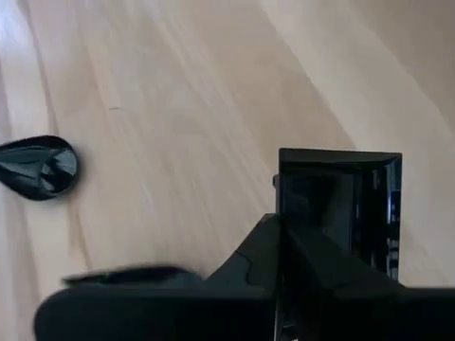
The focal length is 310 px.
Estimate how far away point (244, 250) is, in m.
0.07
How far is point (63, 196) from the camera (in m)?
0.24
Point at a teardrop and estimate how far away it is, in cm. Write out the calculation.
Pixel: (32, 168)
Opposite edges: (19, 140), (34, 200)
Size in pixels = √((34 − 19)² + (200 − 140)²) = 62 px
Actual size ≈ 4.9 cm
Depth = focal length × actual size / size in pixels = 310 × 4.9 / 62 = 24.5 cm
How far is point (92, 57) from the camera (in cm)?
26.5
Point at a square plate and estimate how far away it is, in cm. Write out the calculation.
Pixel: (340, 203)
Opposite edges: (275, 211), (400, 216)
Size in pixels = √((400 − 275)² + (216 − 211)²) = 125 px
Actual size ≈ 4.4 cm
Depth = focal length × actual size / size in pixels = 310 × 4.4 / 125 = 10.9 cm
